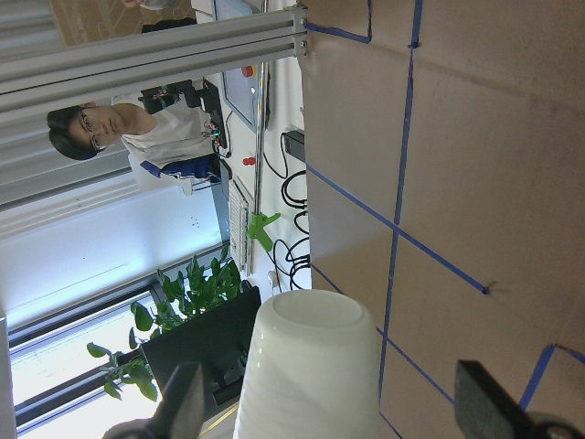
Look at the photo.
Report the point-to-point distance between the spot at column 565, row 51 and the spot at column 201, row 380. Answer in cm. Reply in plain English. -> That's roughly 36.9 centimetres.
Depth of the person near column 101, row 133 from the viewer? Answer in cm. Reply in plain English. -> Close to 141.2 centimetres.
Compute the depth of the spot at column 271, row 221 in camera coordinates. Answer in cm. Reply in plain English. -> Maybe 114.4 centimetres.
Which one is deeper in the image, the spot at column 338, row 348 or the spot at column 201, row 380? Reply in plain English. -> The spot at column 338, row 348 sits farther back.
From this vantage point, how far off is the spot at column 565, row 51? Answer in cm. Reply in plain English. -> That's 34.0 centimetres.
